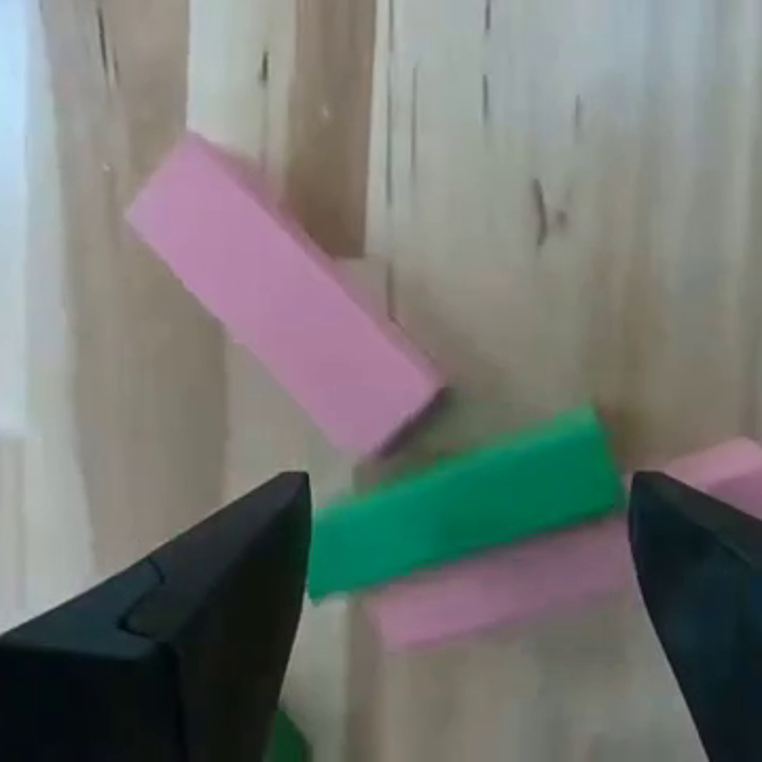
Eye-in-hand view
How far ahead, along the approach direction, is the green bar from the gripper fingers, in metres?
Close to 0.006 m.
What lateral correction lines the TCP up with the green bar, in metres?
I'd say 0.002 m to the left.
